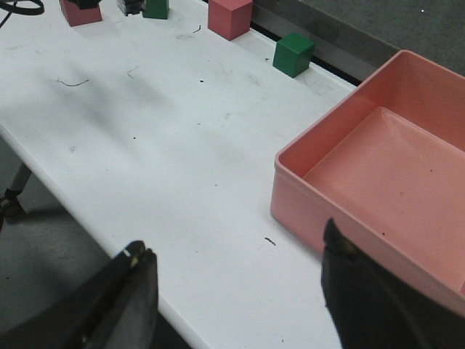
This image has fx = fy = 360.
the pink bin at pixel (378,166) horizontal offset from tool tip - right by 20 centimeters
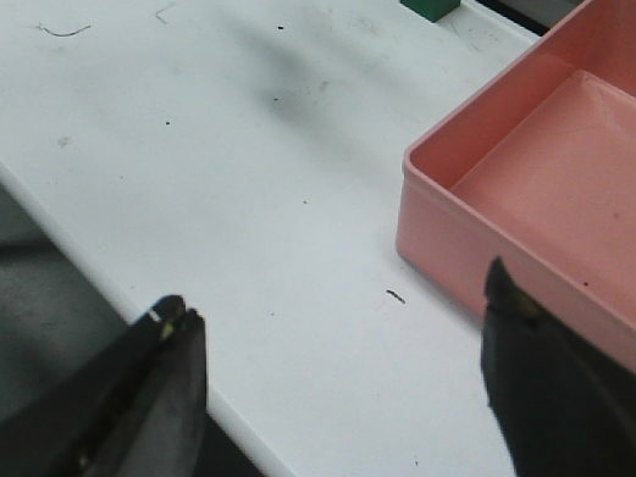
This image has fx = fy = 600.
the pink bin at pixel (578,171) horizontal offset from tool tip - right by 20 centimeters
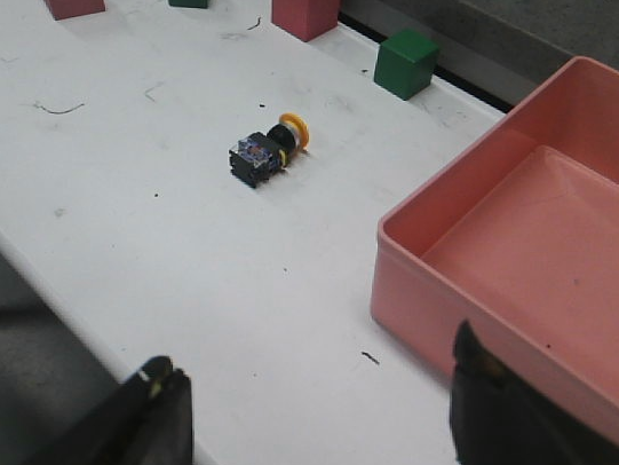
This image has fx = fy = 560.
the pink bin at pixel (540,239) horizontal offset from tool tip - right by 20 centimeters
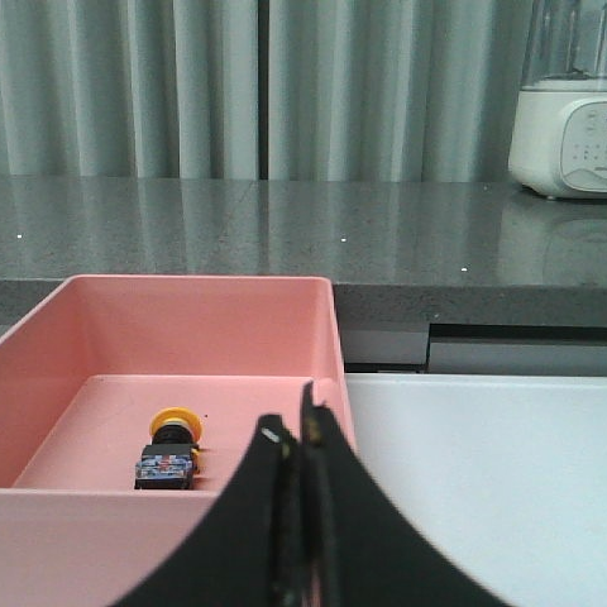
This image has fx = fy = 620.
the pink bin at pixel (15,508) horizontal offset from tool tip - left by 13 centimeters
